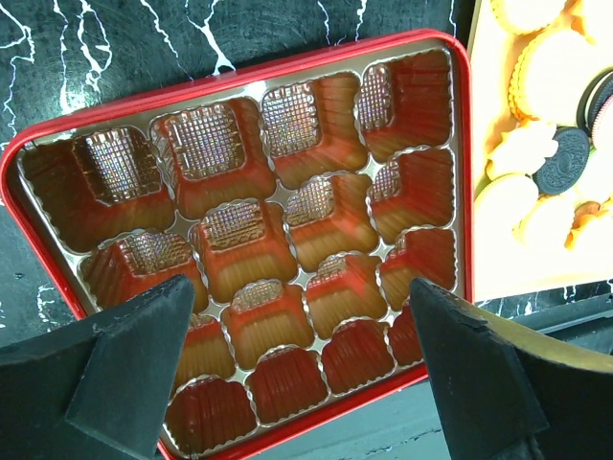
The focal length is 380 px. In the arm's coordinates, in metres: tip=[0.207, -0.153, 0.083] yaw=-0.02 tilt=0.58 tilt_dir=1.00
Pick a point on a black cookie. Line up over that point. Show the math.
Black cookie: at (560, 172)
Where the gripper would land: (275, 240)
Offset right in the image ≈ 0.203 m
Offset up in the image ≈ 0.021 m
Image right, in the arm's axes = (cos(yaw), sin(yaw)) = (cos(-0.02), sin(-0.02)) = (1.000, -0.020)
Image up, in the arm's axes = (-sin(yaw), cos(yaw)) = (0.020, 1.000)
Move = offset right · image right + offset up · image up = 0.203 · (1.000, -0.020) + 0.021 · (0.020, 1.000) = (0.203, 0.017) m
New position = tip + move = (0.207, -0.153) + (0.203, 0.017) = (0.410, -0.136) m
Length of the move = √(0.203² + 0.017²) = 0.204 m
Already lined up (within 0.02 m)? 0.204 ≥ 0.02, so no
